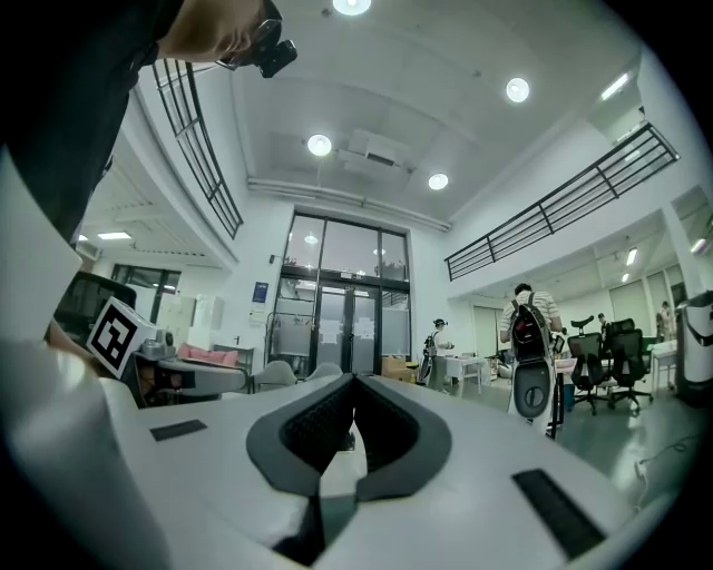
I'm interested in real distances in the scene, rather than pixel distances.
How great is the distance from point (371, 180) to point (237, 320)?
5296 millimetres

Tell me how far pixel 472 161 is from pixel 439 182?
4.551 feet

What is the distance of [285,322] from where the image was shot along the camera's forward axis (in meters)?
3.745

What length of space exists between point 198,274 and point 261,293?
168.7 cm

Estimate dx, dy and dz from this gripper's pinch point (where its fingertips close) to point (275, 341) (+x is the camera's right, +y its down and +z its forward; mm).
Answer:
(-1836, 1109, 3467)

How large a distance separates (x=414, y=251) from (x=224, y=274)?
5.243 meters

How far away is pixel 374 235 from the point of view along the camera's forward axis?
5.160 meters

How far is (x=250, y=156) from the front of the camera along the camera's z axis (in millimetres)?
3010

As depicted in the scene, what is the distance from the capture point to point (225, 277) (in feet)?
10.823

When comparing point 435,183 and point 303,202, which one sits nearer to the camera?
point 435,183

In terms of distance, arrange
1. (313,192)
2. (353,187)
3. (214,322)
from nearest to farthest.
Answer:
(214,322) → (313,192) → (353,187)

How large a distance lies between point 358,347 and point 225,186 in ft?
15.404

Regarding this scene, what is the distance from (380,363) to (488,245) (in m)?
4.250

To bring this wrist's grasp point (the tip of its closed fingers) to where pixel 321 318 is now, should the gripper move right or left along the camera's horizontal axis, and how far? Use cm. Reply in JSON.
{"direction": "left", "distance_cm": 83.6}

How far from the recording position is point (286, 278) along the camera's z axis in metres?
4.003

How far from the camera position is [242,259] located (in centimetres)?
350.4

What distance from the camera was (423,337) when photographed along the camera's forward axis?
438.0 centimetres

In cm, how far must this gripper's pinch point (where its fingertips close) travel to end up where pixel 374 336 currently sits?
440.7

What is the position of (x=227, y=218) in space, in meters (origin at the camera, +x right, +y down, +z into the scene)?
(-2.824, -1.591, 3.019)

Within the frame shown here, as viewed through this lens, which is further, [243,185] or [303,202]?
[303,202]

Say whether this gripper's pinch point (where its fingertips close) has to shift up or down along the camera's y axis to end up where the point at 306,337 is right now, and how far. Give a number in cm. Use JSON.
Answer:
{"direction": "down", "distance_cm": 106.4}

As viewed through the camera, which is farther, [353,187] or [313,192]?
[353,187]

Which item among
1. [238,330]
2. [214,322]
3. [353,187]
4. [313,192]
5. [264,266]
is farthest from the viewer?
[353,187]

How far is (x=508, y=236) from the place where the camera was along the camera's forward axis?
10.373ft

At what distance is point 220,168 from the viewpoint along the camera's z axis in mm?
2201

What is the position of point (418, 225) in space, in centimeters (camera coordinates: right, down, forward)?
(212.9, -223.3, 533.9)

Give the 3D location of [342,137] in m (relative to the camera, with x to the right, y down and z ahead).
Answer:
(-0.340, -3.910, 3.403)
